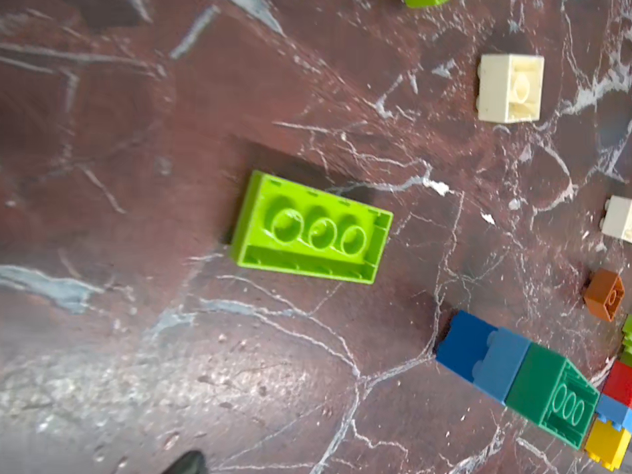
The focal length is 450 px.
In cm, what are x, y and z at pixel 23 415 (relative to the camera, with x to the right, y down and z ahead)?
(-8.3, 4.9, 16.4)

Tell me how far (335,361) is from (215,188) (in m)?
0.098

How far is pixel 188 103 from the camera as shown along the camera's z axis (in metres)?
0.163

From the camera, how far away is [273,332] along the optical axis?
0.664 ft

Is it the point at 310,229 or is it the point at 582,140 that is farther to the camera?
the point at 582,140

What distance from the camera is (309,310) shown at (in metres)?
0.209

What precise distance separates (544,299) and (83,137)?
1.013ft

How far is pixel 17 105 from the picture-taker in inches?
5.62

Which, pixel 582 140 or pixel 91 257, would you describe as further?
pixel 582 140

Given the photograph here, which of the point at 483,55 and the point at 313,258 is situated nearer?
the point at 313,258

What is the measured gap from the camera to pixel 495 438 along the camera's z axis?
0.330 m

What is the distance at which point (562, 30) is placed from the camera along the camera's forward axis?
0.845ft

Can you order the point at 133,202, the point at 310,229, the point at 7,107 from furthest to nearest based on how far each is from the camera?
1. the point at 310,229
2. the point at 133,202
3. the point at 7,107

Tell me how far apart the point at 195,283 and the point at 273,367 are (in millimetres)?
52

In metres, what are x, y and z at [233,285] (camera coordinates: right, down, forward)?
(-0.029, 0.017, 0.188)

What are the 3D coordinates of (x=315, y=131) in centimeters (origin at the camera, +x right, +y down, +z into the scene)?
(0.1, -4.1, 18.9)

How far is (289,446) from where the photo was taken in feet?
0.731

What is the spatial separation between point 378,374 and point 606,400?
13.97 inches

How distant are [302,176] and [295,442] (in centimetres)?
11.8

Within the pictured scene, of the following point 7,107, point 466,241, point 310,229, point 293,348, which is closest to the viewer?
point 7,107

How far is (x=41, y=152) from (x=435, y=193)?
16.2 centimetres

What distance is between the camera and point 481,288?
0.276 m

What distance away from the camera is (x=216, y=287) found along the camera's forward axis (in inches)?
7.26
